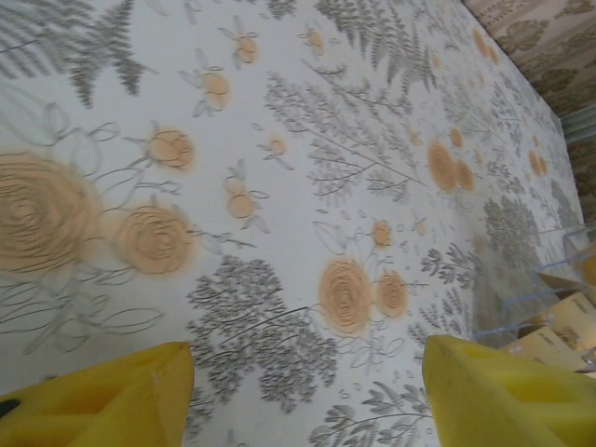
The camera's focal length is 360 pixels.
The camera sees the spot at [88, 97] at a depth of 135 mm.
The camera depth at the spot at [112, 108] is 140 mm.
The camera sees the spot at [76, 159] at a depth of 128 mm.
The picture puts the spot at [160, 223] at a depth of 142 mm.
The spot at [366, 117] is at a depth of 254 mm.
